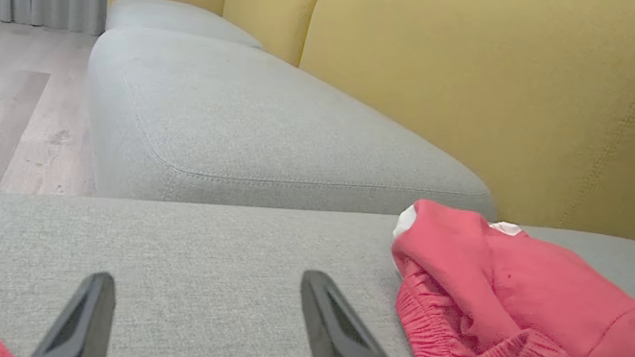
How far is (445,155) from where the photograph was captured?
0.84 meters

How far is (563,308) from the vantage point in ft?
0.85

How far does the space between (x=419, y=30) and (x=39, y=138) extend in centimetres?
107.3

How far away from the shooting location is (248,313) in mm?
244

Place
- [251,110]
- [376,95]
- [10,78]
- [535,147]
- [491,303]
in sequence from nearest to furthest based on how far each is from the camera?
1. [491,303]
2. [251,110]
3. [535,147]
4. [376,95]
5. [10,78]

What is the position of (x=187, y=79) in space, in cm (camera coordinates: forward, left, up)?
(83.4, 22.7, 17.6)

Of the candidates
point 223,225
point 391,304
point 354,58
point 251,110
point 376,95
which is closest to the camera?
point 391,304

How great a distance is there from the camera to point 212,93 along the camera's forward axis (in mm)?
774

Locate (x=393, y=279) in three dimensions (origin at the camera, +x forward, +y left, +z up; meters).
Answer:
(0.325, -0.050, -0.068)

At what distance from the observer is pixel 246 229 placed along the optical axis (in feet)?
1.15

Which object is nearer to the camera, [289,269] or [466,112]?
[289,269]

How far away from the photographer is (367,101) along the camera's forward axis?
1.25 meters

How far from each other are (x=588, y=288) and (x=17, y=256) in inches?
12.15

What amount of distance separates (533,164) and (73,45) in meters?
2.68

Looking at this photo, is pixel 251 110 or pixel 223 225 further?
pixel 251 110

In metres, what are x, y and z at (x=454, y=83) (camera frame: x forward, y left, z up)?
(0.992, -0.246, 0.173)

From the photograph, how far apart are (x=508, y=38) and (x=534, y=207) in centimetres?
29.2

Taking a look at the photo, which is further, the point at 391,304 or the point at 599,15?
the point at 599,15

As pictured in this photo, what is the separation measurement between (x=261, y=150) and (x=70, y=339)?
55.4 centimetres

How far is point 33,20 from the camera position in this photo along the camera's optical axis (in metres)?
3.03

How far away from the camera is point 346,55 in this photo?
1392mm

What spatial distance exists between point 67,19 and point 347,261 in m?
3.49

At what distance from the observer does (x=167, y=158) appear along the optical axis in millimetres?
565
